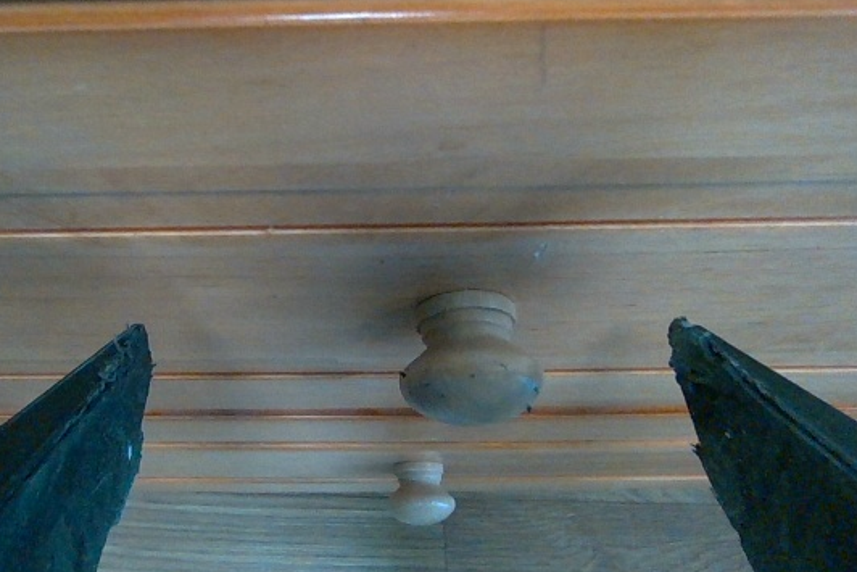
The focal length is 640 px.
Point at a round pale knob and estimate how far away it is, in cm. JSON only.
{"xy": [421, 503], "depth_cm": 23.1}
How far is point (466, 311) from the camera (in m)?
0.105
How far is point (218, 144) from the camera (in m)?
0.072
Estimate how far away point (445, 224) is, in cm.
8.8
